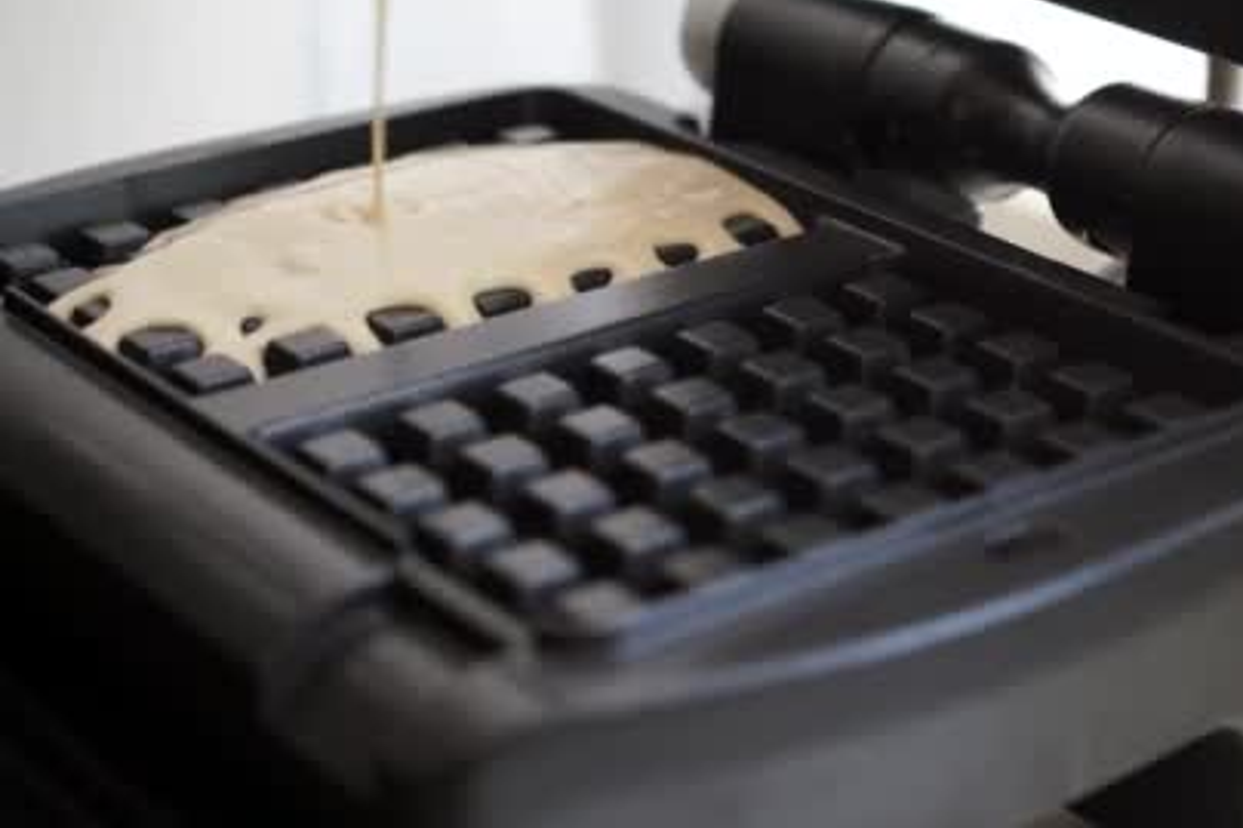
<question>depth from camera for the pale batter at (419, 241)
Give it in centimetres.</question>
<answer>85.6</answer>
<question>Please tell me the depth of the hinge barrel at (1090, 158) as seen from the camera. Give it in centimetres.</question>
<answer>84.8</answer>
